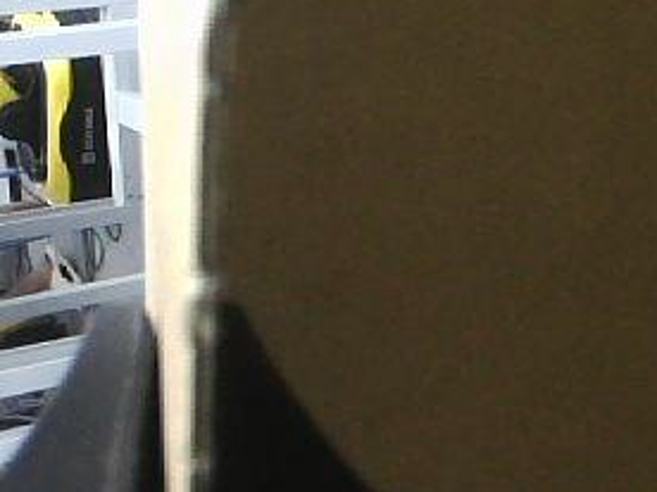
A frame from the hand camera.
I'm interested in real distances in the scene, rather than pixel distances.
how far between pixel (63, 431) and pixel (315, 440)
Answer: Around 2 cm
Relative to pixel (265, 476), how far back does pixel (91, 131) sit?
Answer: Around 354 cm
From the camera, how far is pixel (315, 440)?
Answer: Around 9 cm
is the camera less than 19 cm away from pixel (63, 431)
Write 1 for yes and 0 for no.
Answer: 1
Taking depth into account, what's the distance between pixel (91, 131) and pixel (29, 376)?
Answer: Around 165 cm
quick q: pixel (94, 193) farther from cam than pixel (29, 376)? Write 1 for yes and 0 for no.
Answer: 1
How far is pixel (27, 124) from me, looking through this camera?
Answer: Around 381 cm
